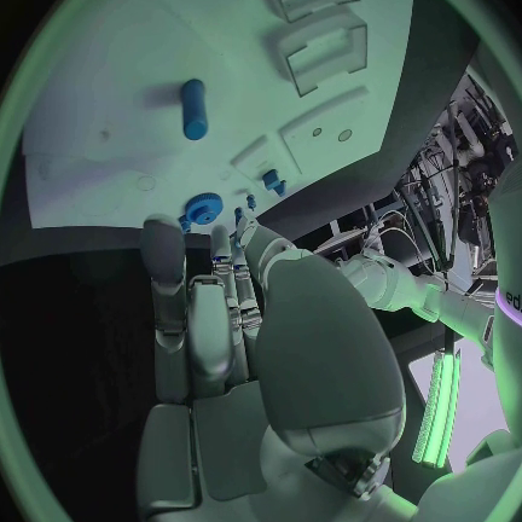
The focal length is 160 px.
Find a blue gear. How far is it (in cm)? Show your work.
Location: (202, 210)
Edges: (204, 193), (204, 224)
Size in the image = 224 - 193 = 31 px
True size: about 4.1 cm
Depth = focal length * true size / size in the image = 160 * 4.1 / 31 = 21.2 cm
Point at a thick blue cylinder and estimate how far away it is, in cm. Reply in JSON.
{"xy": [195, 127], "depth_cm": 7.3}
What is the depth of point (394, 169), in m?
0.34
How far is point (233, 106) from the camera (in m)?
0.11
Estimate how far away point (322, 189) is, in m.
0.35
